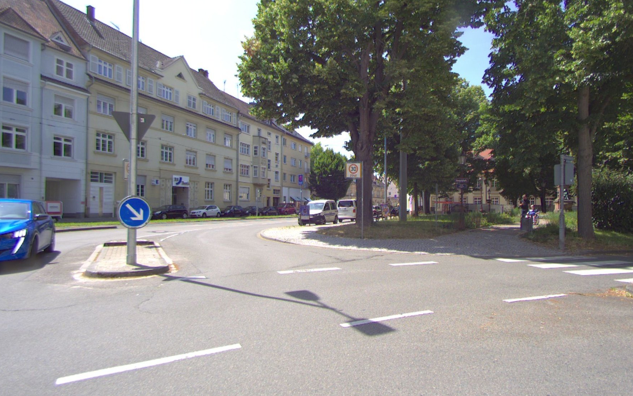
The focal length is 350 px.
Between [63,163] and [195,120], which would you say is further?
[195,120]

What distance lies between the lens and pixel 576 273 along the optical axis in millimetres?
8177

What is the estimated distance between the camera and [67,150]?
32.0 meters

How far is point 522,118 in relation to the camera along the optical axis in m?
16.2

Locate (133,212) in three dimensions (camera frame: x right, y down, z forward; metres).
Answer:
(-3.83, 0.30, 7.42)

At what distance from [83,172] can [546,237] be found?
114ft

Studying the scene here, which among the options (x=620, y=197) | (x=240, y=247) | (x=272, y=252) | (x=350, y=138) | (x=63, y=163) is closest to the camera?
(x=272, y=252)

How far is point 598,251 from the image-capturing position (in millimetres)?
12323

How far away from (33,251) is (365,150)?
1236 cm

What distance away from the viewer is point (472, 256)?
33.4 feet

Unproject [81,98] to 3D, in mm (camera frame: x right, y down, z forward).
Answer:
(-20571, -8372, 31182)

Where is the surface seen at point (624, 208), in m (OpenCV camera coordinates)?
(15.73, 0.53, 17.89)

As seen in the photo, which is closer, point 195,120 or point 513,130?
point 513,130

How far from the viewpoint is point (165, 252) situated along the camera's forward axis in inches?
367

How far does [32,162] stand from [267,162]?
35.7m

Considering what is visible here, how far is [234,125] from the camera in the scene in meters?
50.8

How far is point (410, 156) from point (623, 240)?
44.6 ft

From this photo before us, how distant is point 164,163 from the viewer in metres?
39.4

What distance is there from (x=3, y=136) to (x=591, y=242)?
40994 mm

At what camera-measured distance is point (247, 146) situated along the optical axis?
181 ft

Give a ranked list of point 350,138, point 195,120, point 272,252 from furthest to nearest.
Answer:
point 195,120, point 350,138, point 272,252

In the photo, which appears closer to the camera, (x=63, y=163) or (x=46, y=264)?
(x=46, y=264)

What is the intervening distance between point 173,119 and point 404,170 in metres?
28.2
